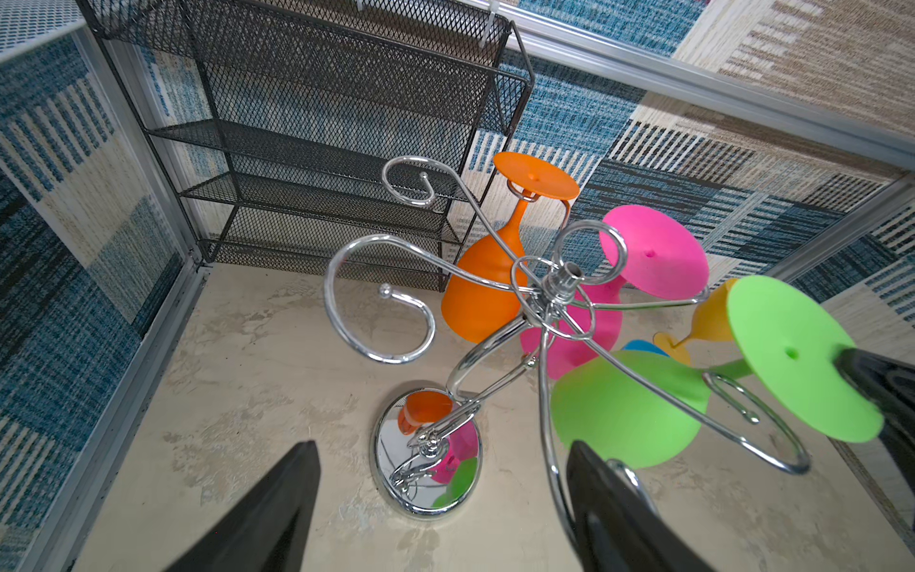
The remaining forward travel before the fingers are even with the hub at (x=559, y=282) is 9.4 cm.
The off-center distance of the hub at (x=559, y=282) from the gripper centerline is 6.8 cm to the right.
